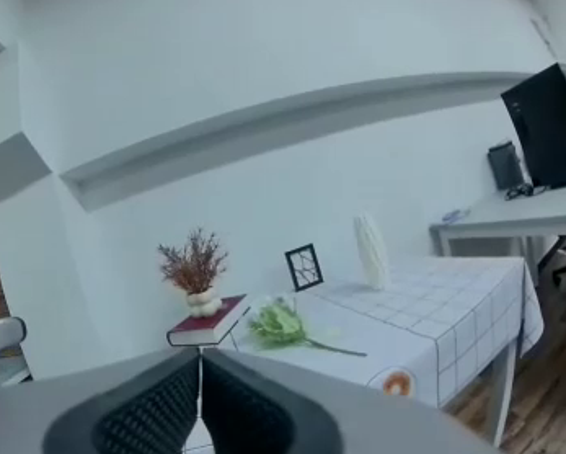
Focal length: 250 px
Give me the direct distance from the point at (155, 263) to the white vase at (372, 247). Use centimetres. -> roughly 80.0 cm
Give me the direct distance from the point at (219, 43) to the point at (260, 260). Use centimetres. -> roughly 95.9 cm
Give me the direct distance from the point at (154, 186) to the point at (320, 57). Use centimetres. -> roughly 94.1 cm
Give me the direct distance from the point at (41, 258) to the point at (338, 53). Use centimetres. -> roughly 156.2 cm
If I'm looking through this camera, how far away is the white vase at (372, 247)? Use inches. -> roughly 26.8 in
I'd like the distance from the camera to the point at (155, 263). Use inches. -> roughly 36.0 in
